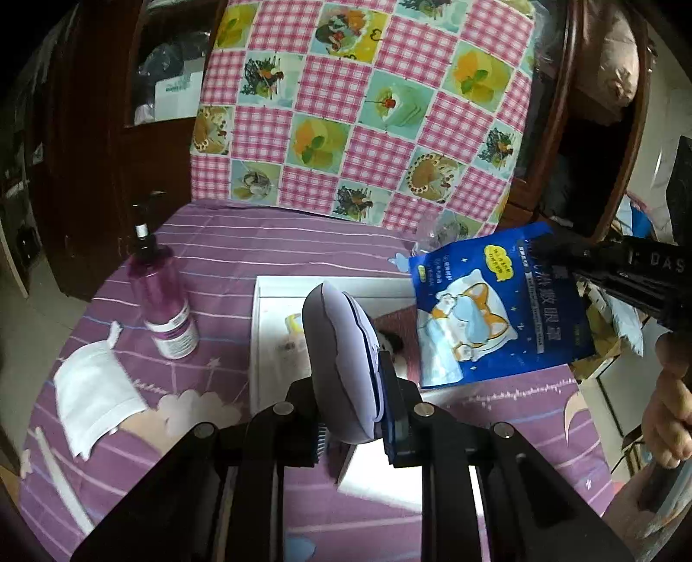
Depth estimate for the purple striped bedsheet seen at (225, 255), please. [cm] Roughly 43.2cm
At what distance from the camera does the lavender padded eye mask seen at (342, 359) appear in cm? Roughly 8.0cm
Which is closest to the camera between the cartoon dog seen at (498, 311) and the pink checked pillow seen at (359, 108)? The cartoon dog
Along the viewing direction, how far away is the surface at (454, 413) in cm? Roughly 27.7cm
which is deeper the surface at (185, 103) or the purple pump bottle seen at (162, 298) The surface at (185, 103)
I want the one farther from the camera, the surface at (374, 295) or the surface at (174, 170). The surface at (174, 170)
